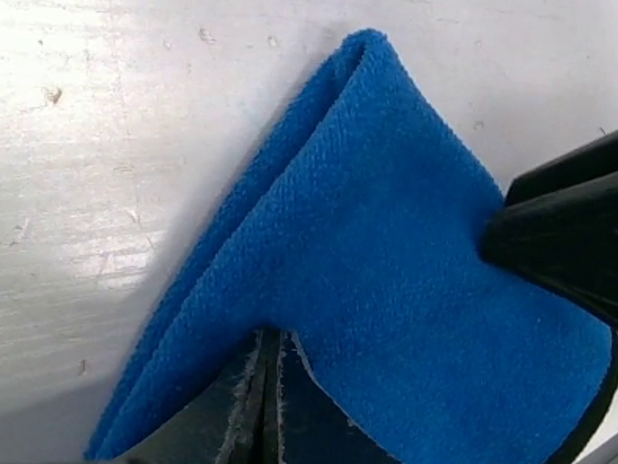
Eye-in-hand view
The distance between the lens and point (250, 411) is 9.4cm.
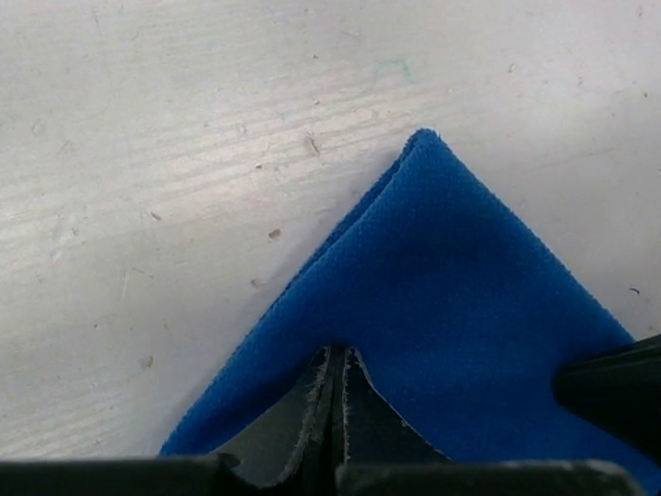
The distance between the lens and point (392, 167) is 15.8cm.
